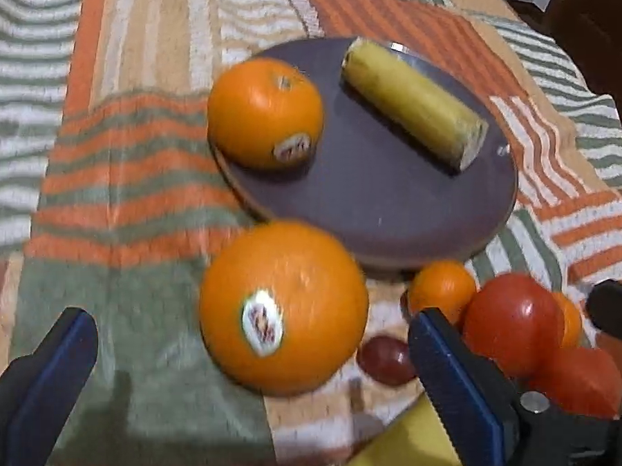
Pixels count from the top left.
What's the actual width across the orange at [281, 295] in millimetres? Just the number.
64
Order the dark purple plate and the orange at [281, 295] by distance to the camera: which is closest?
orange
